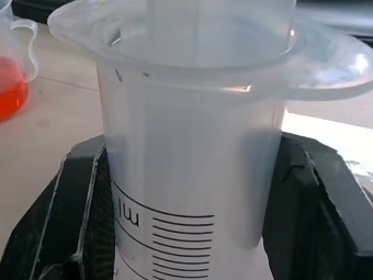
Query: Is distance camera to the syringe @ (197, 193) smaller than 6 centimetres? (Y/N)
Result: N.
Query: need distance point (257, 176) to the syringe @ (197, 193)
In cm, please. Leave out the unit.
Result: 1
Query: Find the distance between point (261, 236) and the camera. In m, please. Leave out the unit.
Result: 0.10
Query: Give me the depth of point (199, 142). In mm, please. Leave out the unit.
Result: 73
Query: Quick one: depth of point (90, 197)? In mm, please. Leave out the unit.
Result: 72
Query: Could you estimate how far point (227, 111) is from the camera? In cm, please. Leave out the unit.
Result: 7
